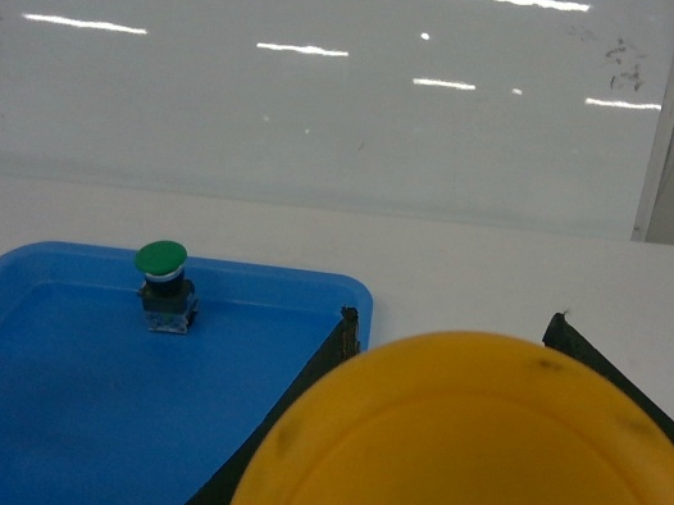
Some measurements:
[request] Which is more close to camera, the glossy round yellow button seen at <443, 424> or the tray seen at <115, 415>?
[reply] glossy round yellow button
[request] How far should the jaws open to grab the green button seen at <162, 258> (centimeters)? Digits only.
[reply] 3.7
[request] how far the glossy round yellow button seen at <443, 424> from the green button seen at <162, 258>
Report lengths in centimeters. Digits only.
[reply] 38.2
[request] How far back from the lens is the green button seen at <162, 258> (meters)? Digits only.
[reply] 0.398
